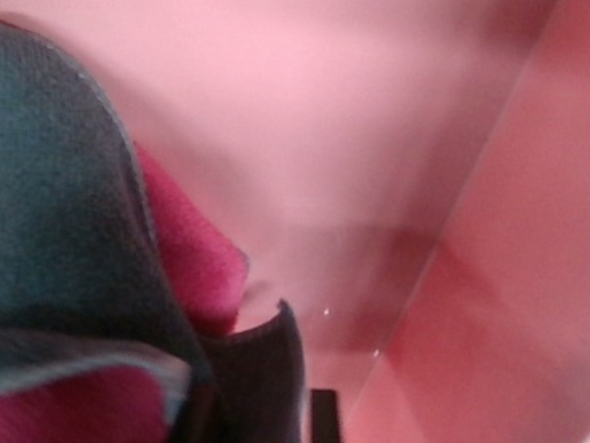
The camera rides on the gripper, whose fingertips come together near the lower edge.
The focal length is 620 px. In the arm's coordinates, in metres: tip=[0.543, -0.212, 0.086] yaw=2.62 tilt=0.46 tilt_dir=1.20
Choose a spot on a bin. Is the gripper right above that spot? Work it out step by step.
Bin: at (475, 69)
Going straight down, the gripper lands at: (264, 395)
Gap right in the image ≈ 0.074 m
Gap up in the image ≈ 0.064 m
Image right, in the arm's axes = (cos(yaw), sin(yaw)) = (cos(2.62), sin(2.62)) = (-0.867, 0.498)
Image up, in the arm's axes = (-sin(yaw), cos(yaw)) = (-0.498, -0.867)
Move = gap right × image right + gap up × image up = 0.074 × (-0.867, 0.498) + 0.064 × (-0.498, -0.867) = (-0.096, -0.019) m
New position = tip + move = (0.543, -0.212) + (-0.096, -0.019) = (0.447, -0.231) m
Distance to move = √((-0.096)² + (-0.019)²) = 0.098 m
Lined up (within 0.02 m)? 0.098 ≥ 0.02, so no
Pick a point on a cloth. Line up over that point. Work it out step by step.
Cloth: at (55, 363)
Going straight down, the gripper lands at: (264, 395)
Gap right in the image ≈ -0.045 m
Gap up in the image ≈ 0.035 m
Image right, in the arm's axes = (cos(yaw), sin(yaw)) = (cos(2.62), sin(2.62)) = (-0.867, 0.498)
Image up, in the arm's axes = (-sin(yaw), cos(yaw)) = (-0.498, -0.867)
Move = gap right × image right + gap up × image up = -0.045 × (-0.867, 0.498) + 0.035 × (-0.498, -0.867) = (0.022, -0.053) m
New position = tip + move = (0.543, -0.212) + (0.022, -0.053) = (0.565, -0.265) m
Distance to move = √(0.022² + (-0.053)²) = 0.057 m
Already lined up (within 0.02 m)? 0.057 ≥ 0.02, so no
